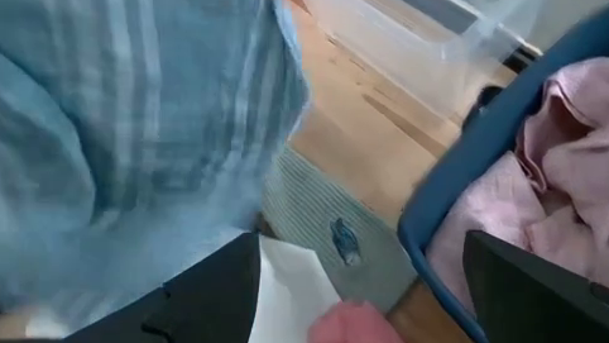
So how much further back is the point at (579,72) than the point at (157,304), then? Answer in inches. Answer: 9.1
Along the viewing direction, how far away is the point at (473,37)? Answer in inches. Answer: 11.4
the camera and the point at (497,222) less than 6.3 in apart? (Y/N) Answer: N.
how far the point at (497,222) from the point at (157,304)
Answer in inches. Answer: 10.5
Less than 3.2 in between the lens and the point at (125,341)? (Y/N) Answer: Y.
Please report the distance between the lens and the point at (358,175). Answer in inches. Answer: 16.3
